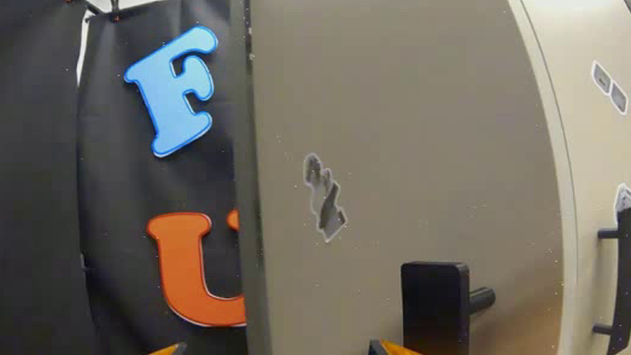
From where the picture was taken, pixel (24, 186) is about 61.5 centimetres away.
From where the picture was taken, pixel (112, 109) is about 82.9 centimetres away.
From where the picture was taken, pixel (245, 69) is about 33.6 centimetres away.
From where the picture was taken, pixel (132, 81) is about 85.1 centimetres away.
